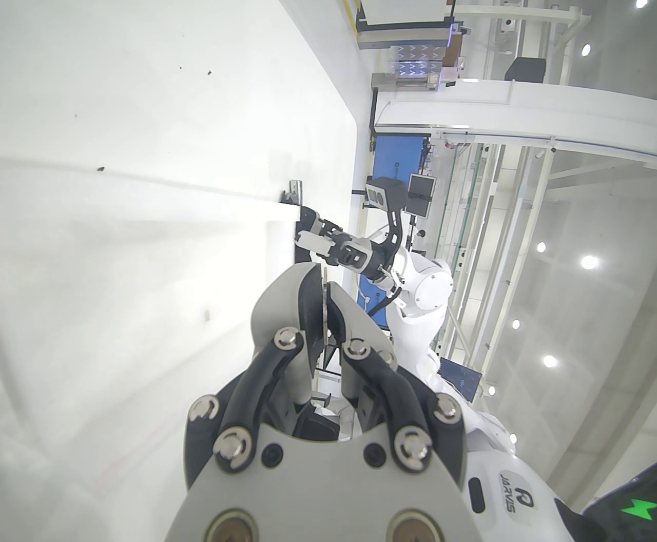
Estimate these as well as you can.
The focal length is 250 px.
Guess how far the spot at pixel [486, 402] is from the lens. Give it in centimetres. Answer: 517.0 centimetres
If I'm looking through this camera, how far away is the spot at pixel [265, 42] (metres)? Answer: 0.257 metres
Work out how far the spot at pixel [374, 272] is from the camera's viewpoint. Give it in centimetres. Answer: 37.9 centimetres
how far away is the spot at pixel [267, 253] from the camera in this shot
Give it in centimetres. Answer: 31.8 centimetres
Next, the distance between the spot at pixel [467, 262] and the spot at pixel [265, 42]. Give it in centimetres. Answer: 599.9 centimetres
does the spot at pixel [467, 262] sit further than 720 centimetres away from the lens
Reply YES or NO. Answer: NO
